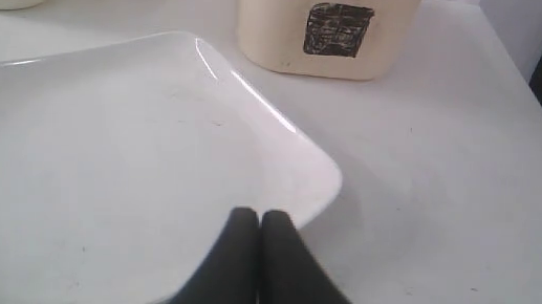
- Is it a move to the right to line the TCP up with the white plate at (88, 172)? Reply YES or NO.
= NO
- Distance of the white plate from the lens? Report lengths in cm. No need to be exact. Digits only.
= 36
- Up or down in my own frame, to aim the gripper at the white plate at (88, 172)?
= down
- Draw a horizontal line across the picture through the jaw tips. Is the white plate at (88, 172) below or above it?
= above
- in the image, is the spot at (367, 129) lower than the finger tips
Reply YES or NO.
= NO
